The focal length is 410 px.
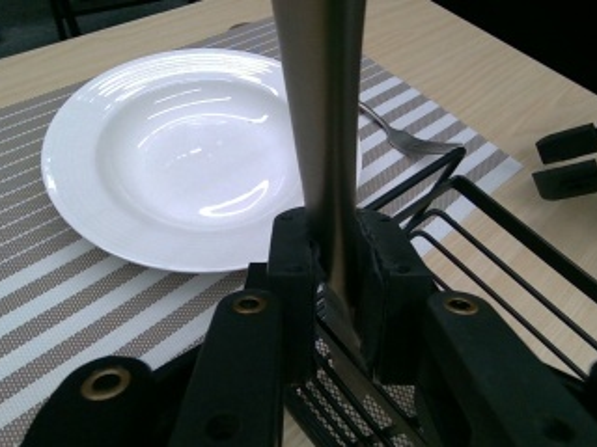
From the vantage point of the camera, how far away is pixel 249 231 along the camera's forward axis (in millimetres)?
250

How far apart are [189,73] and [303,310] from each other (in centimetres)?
29.7

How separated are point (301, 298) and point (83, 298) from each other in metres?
0.208

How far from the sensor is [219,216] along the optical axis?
27.3 cm

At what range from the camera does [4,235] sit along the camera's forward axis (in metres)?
0.255

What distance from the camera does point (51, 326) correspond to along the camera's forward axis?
0.741 ft

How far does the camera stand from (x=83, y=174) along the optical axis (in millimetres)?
254

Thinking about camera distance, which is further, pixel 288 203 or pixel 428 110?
pixel 428 110

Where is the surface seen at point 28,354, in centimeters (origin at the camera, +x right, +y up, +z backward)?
(-14.5, -7.1, -21.6)

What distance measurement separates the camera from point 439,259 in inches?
11.24

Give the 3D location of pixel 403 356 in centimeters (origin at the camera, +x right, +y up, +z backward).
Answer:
(2.1, -2.6, -8.0)

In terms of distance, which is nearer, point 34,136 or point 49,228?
point 49,228

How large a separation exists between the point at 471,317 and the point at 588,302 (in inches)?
10.84

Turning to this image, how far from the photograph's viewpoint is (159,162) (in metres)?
0.295

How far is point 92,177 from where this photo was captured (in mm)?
254

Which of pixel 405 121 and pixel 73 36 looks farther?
pixel 73 36

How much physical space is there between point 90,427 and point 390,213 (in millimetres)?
271
